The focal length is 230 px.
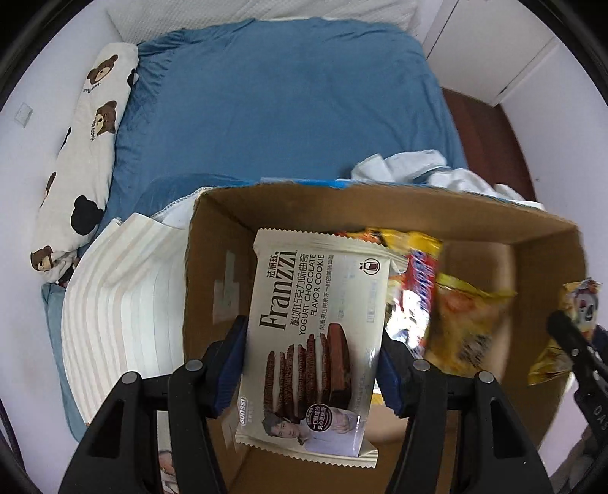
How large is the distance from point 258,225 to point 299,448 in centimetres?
15.8

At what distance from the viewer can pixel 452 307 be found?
0.167m

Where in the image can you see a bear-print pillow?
[79,163]

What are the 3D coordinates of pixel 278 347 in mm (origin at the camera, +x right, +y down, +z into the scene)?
(-11, 36, 92)

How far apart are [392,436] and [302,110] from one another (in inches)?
29.83

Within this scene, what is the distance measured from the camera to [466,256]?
0.678ft

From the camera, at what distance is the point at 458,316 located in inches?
6.49

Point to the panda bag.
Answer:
(578, 315)

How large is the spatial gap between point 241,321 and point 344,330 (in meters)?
0.046

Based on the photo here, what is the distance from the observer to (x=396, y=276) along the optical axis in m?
0.177

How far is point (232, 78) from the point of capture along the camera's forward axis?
59.9 centimetres

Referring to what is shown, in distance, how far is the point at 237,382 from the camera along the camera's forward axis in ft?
0.277

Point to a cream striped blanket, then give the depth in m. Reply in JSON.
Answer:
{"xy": [122, 304], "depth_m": 0.187}

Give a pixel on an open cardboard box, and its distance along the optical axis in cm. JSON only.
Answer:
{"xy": [213, 266], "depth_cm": 14.8}

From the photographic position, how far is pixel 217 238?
14.9cm

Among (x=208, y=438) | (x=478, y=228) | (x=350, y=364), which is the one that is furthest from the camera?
(x=478, y=228)

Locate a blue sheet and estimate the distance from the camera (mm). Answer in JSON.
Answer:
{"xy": [284, 113], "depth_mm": 586}

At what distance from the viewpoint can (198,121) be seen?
1.926 feet

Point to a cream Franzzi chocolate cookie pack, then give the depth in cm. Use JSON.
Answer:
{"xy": [319, 327], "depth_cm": 9.1}

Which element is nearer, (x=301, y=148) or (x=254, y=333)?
(x=254, y=333)

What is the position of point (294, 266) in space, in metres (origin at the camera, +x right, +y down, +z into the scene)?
(-0.004, 0.003, 0.097)

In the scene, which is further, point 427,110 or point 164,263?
point 427,110

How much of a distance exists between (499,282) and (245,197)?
28.2 cm
